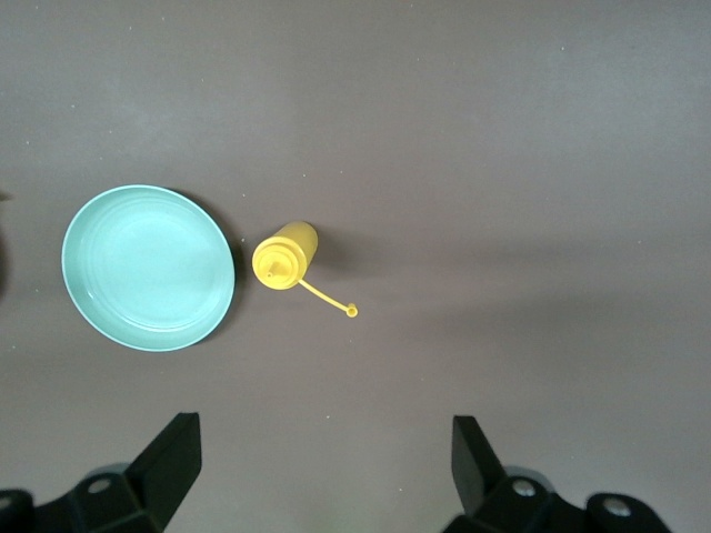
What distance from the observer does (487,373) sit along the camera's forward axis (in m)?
0.555

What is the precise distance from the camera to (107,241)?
503 millimetres

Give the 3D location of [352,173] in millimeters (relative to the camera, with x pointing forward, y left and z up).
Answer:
(496, 7, 109)

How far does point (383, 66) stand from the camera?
470 mm

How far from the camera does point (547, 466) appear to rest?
58.8 centimetres

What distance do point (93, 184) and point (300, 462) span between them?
0.438 meters

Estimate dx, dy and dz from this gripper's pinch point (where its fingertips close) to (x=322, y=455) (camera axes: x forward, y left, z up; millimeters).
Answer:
(418, 38, -195)

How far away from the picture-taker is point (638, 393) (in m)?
0.564

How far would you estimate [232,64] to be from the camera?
0.469 m

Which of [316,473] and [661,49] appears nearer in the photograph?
[661,49]

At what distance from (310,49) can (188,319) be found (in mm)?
345

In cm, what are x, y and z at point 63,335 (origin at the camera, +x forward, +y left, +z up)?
(54.0, 37.4, -8.6)

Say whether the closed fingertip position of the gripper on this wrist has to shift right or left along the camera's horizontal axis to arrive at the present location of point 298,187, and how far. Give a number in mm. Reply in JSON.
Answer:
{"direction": "left", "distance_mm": 59}

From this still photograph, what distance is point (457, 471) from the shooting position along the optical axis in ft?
0.458

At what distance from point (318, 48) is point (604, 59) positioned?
0.316 meters

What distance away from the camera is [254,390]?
0.559 meters

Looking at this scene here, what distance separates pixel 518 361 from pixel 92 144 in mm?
576

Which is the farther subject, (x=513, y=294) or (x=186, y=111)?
(x=513, y=294)

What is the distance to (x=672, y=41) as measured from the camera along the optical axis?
0.467 m

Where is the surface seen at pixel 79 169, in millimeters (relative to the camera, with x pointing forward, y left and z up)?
(493, 323, 115)

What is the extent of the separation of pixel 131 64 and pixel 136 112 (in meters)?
0.050

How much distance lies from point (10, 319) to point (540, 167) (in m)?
0.674

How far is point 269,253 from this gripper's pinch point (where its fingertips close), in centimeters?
22.5

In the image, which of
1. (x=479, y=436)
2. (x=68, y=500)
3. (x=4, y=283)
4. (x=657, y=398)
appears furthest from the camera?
(x=657, y=398)

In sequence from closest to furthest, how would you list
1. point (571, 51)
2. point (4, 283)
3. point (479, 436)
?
point (479, 436) < point (571, 51) < point (4, 283)

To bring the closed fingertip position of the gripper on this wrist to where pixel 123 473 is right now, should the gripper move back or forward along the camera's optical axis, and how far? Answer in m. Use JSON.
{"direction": "back", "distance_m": 0.050}
